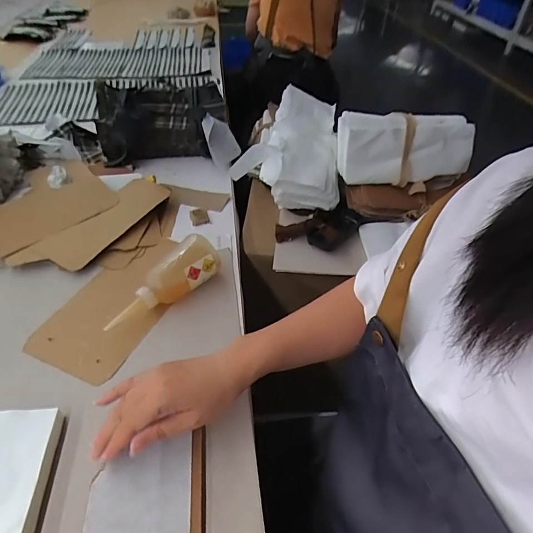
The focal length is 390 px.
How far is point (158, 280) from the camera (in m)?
0.50
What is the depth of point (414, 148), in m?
0.67
